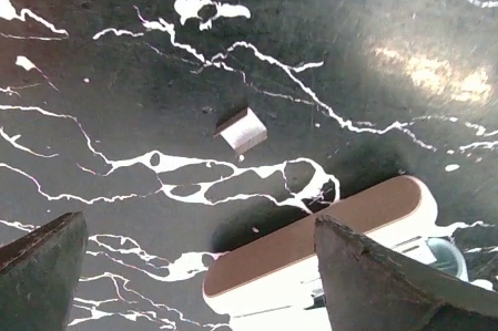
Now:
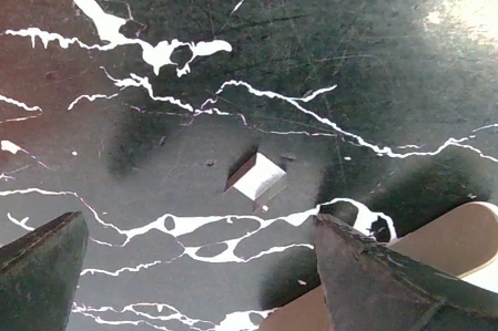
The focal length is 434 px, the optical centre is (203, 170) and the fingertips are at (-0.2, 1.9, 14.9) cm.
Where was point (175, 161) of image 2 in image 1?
[175, 102]
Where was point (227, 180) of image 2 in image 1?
[216, 128]
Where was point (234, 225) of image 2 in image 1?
[211, 169]
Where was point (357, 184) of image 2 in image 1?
[319, 148]
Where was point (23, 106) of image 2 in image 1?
[51, 28]
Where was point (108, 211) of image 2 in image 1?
[101, 140]
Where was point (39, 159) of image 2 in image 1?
[50, 80]
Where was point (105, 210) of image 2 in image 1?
[99, 139]
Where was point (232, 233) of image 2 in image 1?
[208, 176]
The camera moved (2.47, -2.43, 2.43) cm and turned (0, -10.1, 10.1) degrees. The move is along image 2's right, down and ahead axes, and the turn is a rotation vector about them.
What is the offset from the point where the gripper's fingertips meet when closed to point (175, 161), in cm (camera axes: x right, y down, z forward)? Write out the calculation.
In image 1: (175, 102)
Lens distortion: small
With the camera's turn undone = (175, 102) rotated by (0, 10.1, -10.1) degrees = (240, 101)
Disparity in x = 240 − 175 = 65 px
Pixels from centre = 240 − 203 = 37 px
Depth = (focal length × move right − pixels from centre × move ahead) / disparity = (434 × 2.47 − 37 × 2.43) / 65 = (1071.98 − 89.91) / 65 = 982.07 / 65 = 15.1 cm
Right of the camera = (x − centre x) × depth / focal length = (175 − 203) × 15.1 / 434 = -1.0 cm
Down from the camera = (y − centre y) × depth / focal length = (161 − 170) × 15.1 / 434 = -0.3 cm
Offset = (right, down, depth) − fingertips = (-1.0, -0.3, 15.1) − (-0.2, 1.9, 14.9) = (-0.8, -2.2, 0.2) cm
Between the fingers? no
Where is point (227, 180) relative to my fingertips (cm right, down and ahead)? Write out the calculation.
In image 1: (216, 128)
Lens distortion: small
With the camera's turn undone = (216, 128) rotated by (0, 10.1, -10.1) degrees = (286, 119)
Disparity in y = 119 − 180 = -61 px
Pixels from centre = 119 − 170 = -51 px
Depth = (focal length × move down − pixels from centre × move ahead) / disparity = (434 × (-2.43) − (-51) × 2.43) / (-61) = (-1054.62 − (-123.93)) / (-61) = -930.69 / (-61) = 15.3 cm
Right of the camera = (x − centre x) × depth / focal length = (227 − 203) × 15.3 / 434 = 0.8 cm
Down from the camera = (y − centre y) × depth / focal length = (180 − 170) × 15.3 / 434 = 0.4 cm
Offset = (right, down, depth) − fingertips = (0.8, 0.4, 15.3) − (-0.2, 1.9, 14.9) = (1.0, -1.5, 0.4) cm
Between the fingers? maybe
